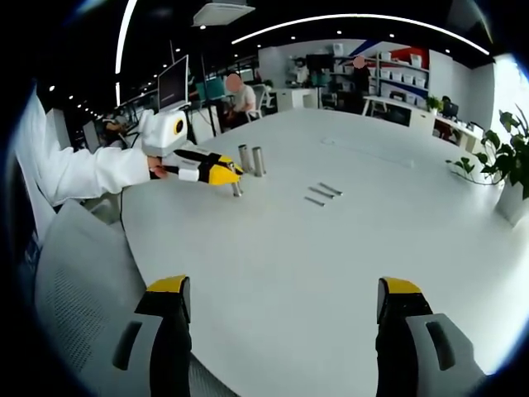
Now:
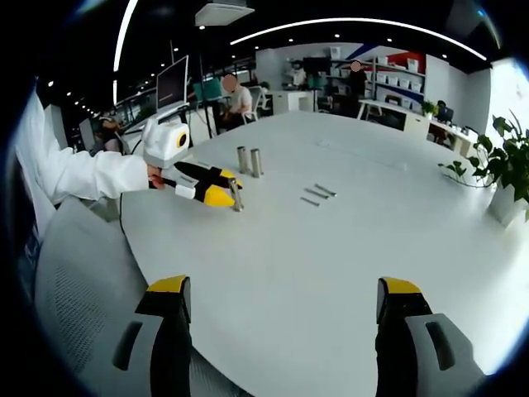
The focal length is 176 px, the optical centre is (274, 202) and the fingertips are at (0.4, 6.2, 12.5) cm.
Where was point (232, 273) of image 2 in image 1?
[233, 275]
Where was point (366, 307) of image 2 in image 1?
[368, 307]
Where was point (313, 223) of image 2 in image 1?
[317, 223]
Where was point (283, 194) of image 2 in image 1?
[287, 193]
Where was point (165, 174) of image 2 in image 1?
[166, 162]
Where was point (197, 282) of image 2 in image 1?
[197, 282]
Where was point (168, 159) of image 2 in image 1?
[165, 146]
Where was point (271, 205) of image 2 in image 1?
[274, 205]
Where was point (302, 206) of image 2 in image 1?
[306, 206]
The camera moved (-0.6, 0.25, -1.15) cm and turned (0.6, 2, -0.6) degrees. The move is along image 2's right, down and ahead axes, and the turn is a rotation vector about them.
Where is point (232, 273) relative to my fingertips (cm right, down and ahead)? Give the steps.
Match in image 1: (233, 275)
Lens distortion: small
Without the rotation = (233, 275) rotated by (-0.6, -2, 0.6) degrees = (225, 277)
Disparity in x = 225 - 232 = -7 px, too small to triangulate
Estimated depth ≈ 21.2 cm
Right of the camera ≈ -5.4 cm
Down from the camera ≈ 9.2 cm
From the fingertips = (right, down, depth) - fingertips = (-5.4, 9.2, 21.2) - (0.4, 6.2, 12.5) = (-5.8, 3.0, 8.7) cm
Between the fingers? no
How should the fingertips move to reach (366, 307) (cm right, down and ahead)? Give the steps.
Match in image 1: (368, 307)
Lens distortion: too large to triangulate
Estimated depth ≈ 15.8 cm
Right of the camera ≈ 10.7 cm
Down from the camera ≈ 12.2 cm
From the fingertips = (right, down, depth) - fingertips = (10.7, 12.2, 15.8) - (0.4, 6.2, 12.5) = (10.3, 6.0, 3.3) cm
Between the fingers? no
